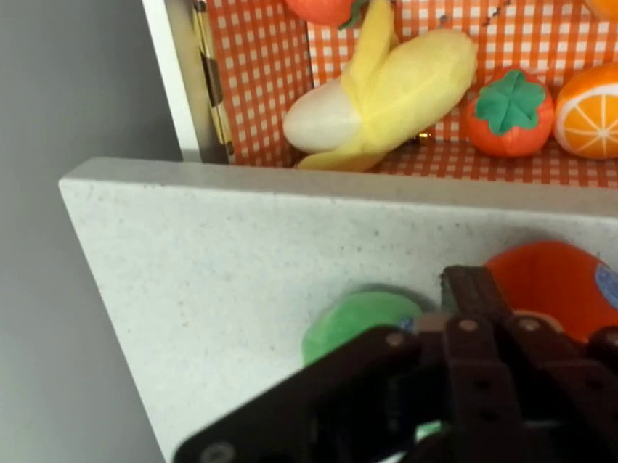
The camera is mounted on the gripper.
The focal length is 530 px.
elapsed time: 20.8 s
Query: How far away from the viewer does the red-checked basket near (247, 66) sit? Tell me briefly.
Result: Depth: 31.3 centimetres.
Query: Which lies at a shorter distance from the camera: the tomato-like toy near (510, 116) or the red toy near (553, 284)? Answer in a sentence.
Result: The red toy is closest.
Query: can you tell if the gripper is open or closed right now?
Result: not clearly, its tips are hard to make out
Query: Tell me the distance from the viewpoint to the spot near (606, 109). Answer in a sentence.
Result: It's roughly 28.3 centimetres from the lens.
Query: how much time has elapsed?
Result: 20.8 s
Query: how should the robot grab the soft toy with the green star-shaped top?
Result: gently around its sides, without squeezing hard
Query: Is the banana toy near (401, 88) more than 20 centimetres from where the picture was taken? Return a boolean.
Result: True
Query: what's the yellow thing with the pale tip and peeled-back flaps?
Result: a plush banana
